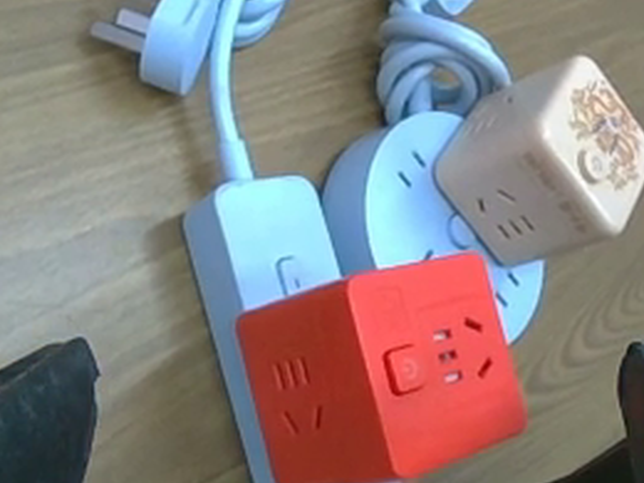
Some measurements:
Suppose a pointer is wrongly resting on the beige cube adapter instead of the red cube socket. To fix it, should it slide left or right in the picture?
Left
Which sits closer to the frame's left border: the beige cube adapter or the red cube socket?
The red cube socket
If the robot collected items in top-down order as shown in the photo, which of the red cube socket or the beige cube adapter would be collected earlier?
The beige cube adapter
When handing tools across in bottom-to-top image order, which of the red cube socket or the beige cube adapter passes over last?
The beige cube adapter
